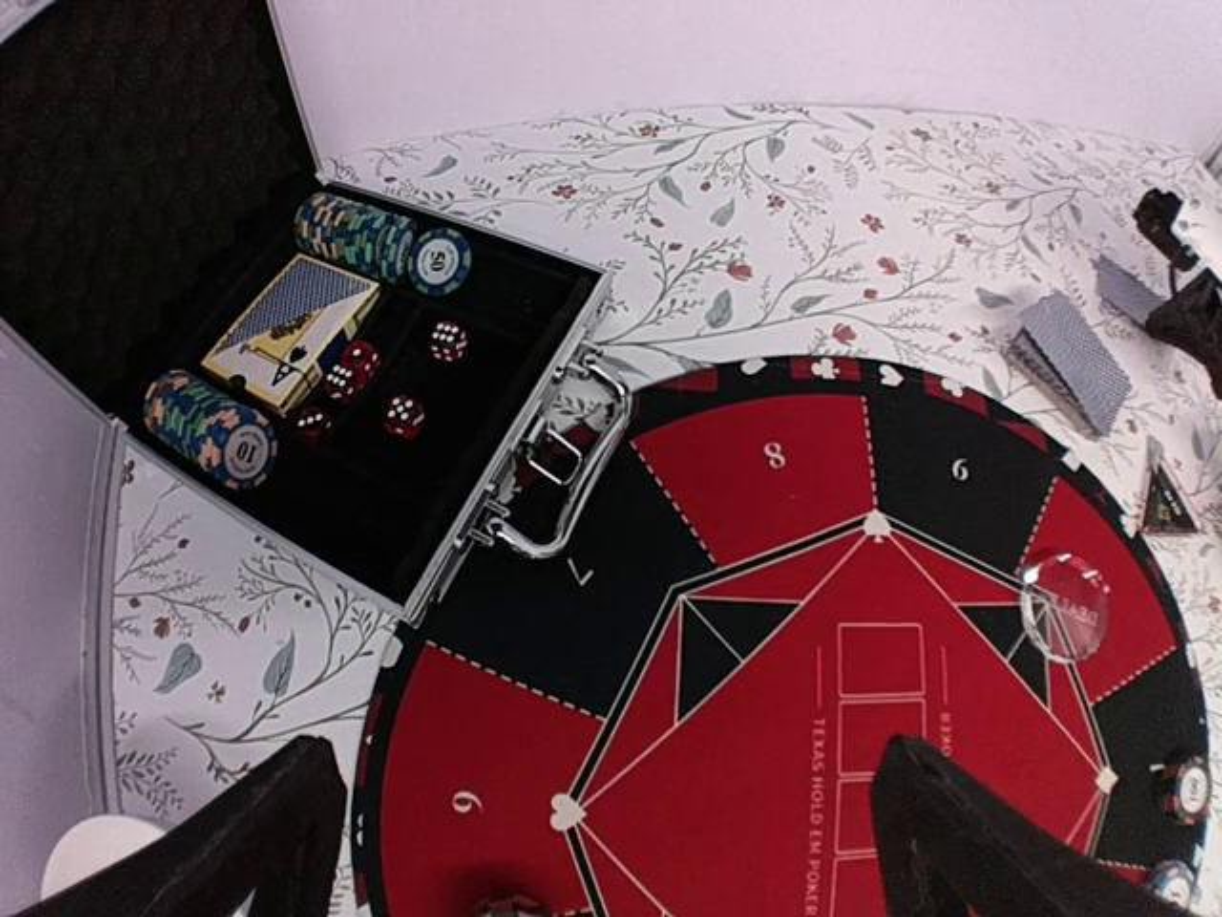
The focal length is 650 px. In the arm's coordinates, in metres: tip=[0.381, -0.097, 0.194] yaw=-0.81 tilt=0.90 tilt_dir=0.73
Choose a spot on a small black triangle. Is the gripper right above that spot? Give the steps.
Small black triangle: pixel (745, 625)
Spot straight below the gripper: (592, 760)
Offset right in the picture ≈ 0.071 m
Offset up in the picture ≈ 0.060 m
Picture right, in the arm's axes = (cos(yaw), sin(yaw)) = (cos(-0.81), sin(-0.81)) = (0.689, -0.724)
Picture up, in the arm's axes = (-sin(yaw), cos(yaw)) = (0.724, 0.689)
Move = offset right · picture right + offset up · picture up = 0.071 · (0.689, -0.724) + 0.060 · (0.724, 0.689) = (0.092, -0.010) m
New position = tip + move = (0.381, -0.097) + (0.092, -0.010) = (0.473, -0.107) m
Length of the move = √(0.092² + (-0.010)²) = 0.093 m
Lined up (within 0.02 m)? 0.093 ≥ 0.02, so no
